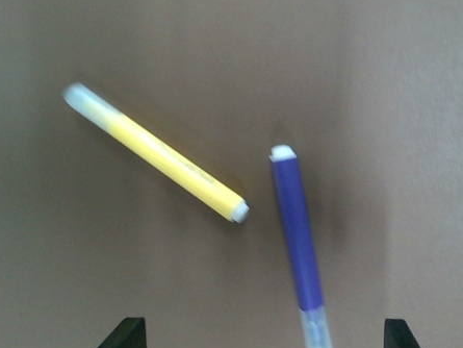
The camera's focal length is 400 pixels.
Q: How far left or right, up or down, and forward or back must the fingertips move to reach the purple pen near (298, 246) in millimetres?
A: Right: 14 millimetres, up: 14 millimetres, forward: 74 millimetres.
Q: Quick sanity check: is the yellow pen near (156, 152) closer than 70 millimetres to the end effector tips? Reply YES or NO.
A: NO.
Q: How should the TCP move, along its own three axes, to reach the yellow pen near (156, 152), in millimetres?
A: Left: 71 millimetres, up: 69 millimetres, forward: 84 millimetres.
